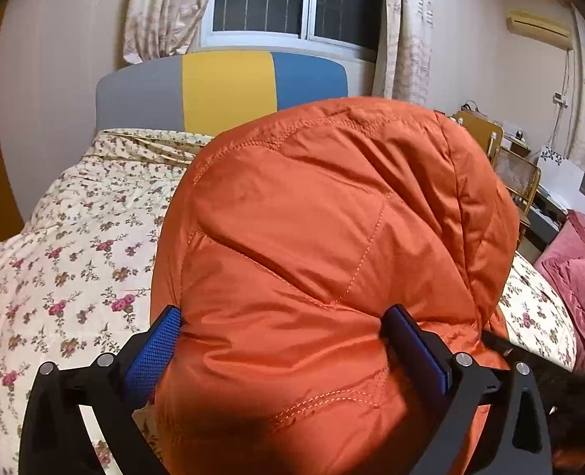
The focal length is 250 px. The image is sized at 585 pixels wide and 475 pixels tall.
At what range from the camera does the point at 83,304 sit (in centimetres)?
20.0

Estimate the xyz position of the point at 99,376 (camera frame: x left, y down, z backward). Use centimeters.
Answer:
(6.1, 4.4, -5.0)

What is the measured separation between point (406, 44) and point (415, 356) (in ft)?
4.996

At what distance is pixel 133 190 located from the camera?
53.6 centimetres

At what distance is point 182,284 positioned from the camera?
0.104 m

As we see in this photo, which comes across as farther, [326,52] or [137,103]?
[326,52]

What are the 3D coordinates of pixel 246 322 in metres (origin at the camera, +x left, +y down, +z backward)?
(0.017, 0.031, -0.085)

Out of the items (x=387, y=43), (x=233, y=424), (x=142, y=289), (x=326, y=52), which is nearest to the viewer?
(x=233, y=424)

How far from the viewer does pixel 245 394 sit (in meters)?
0.069

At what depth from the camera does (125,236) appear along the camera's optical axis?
0.305m

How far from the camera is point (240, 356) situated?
0.078 m

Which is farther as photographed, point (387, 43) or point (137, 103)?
point (387, 43)

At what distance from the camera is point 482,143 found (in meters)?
1.336

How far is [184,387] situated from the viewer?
0.242 ft

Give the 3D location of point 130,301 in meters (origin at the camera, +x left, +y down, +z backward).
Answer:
(0.177, 0.070, -0.222)

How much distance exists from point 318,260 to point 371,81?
1.576 meters

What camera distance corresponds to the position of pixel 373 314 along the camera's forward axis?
0.345 ft

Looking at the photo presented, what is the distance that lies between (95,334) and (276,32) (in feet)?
5.058

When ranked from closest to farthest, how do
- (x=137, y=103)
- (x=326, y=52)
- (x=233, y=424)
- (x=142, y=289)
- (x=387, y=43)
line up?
(x=233, y=424) < (x=142, y=289) < (x=137, y=103) < (x=387, y=43) < (x=326, y=52)

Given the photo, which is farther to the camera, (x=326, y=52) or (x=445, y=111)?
(x=445, y=111)

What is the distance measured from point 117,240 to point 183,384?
30.9 centimetres

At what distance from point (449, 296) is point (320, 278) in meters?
0.075

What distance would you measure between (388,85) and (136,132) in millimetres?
1260
